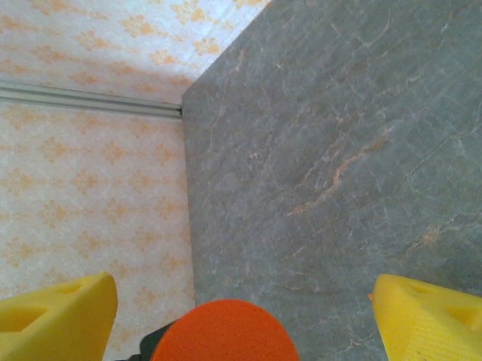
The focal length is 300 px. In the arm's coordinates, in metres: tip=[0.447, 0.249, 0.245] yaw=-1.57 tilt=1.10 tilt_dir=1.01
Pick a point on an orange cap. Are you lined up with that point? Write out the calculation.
Orange cap: at (227, 334)
Where the gripper would land, going straight down: right of the picture
Gap right in the picture ≈ -0.008 m
Gap up in the picture ≈ -0.018 m
Picture right, in the arm's axes = (cos(yaw), sin(yaw)) = (cos(-1.57), sin(-1.57)) = (0.001, -1.000)
Picture up, in the arm's axes = (-sin(yaw), cos(yaw)) = (1.000, 0.001)
Move = gap right × picture right + gap up × picture up = -0.008 × (0.001, -1.000) + (-0.018) × (1.000, 0.001) = (-0.018, 0.008) m
Target = tip + move = (0.447, 0.249) + (-0.018, 0.008) = (0.429, 0.257) m
Length of the move = √((-0.018)² + 0.008²) = 0.01970 m
Lined up (within 0.02 m)? 0.01970 < 0.02, so yes
